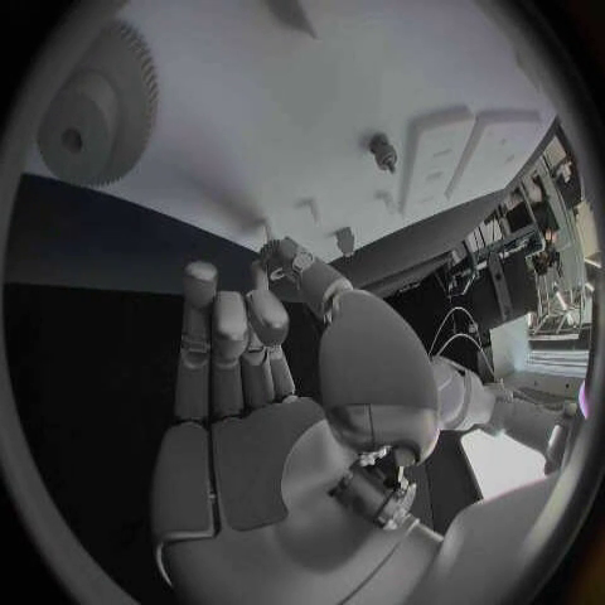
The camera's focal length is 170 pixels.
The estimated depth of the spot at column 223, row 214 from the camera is 11 centimeters.
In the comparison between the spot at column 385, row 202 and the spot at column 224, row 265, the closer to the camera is the spot at column 385, row 202.
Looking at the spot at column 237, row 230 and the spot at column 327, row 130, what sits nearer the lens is the spot at column 327, row 130.
